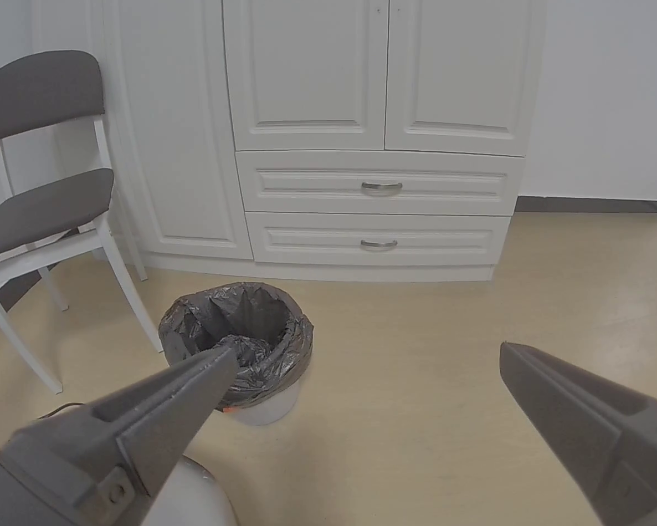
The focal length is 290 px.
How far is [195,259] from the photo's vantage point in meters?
0.986

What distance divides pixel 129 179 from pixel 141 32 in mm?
456

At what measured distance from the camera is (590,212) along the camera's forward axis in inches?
48.46

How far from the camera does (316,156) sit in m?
0.706

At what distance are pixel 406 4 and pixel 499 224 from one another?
653 millimetres

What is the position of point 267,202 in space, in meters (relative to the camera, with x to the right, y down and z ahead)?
(-0.177, -0.169, 0.808)

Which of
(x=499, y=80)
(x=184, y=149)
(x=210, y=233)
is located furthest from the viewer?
(x=210, y=233)

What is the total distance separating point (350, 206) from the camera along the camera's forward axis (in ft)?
2.573

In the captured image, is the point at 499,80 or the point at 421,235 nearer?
the point at 499,80

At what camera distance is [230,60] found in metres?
0.578

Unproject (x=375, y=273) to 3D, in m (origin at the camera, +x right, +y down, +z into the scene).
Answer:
(0.152, 0.036, 0.925)

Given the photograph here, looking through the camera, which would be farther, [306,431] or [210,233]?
[210,233]

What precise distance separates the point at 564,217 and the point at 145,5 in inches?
77.20

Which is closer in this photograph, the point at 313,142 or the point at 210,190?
the point at 313,142

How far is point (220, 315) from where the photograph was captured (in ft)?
1.970

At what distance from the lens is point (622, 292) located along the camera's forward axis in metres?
0.763

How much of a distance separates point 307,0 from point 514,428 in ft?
3.482

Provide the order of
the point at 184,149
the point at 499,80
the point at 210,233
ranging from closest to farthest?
the point at 499,80
the point at 184,149
the point at 210,233

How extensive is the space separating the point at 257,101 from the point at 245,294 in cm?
46.2

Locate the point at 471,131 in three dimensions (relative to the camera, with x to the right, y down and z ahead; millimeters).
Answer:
(361, -323, 617)

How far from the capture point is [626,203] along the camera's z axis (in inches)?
45.70

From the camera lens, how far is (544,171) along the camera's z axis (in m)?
1.147

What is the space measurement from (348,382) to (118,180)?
93.4 centimetres
